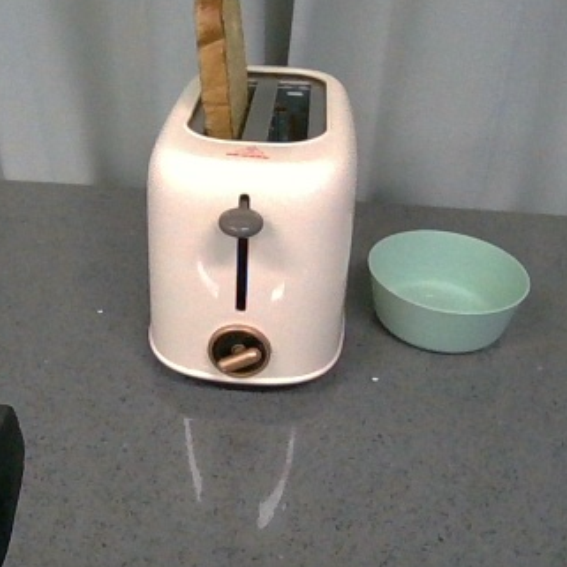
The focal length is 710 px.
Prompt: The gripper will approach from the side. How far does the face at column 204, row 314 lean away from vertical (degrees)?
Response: approx. 1°

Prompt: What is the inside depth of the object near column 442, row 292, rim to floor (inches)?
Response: approx. 1.6 inches

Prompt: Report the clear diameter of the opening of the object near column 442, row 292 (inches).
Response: approx. 4.7 inches

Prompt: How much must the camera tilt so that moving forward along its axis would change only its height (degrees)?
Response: approx. 59°

